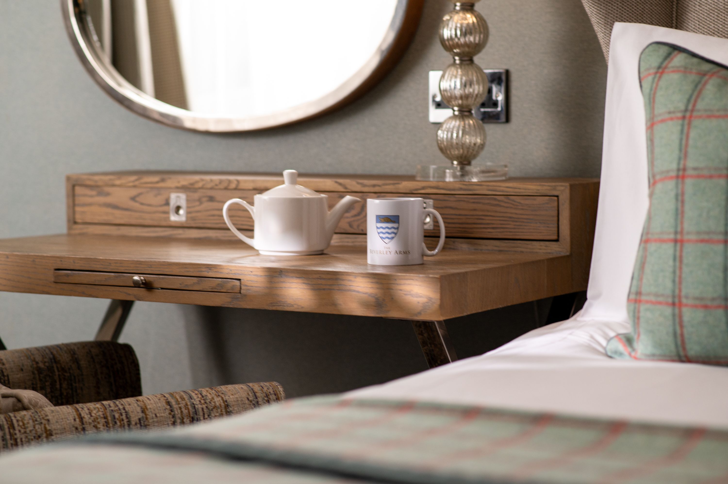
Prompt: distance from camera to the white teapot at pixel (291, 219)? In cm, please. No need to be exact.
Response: 196 centimeters

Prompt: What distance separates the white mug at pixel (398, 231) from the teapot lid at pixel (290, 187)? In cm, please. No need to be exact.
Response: 23 centimeters

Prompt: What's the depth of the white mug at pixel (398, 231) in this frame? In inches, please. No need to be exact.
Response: 73 inches

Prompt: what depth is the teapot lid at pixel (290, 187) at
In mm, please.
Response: 1993 millimeters

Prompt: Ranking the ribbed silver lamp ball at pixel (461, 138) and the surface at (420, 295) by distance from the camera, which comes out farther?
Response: the ribbed silver lamp ball at pixel (461, 138)

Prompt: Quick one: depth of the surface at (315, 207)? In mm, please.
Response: 1982 millimeters

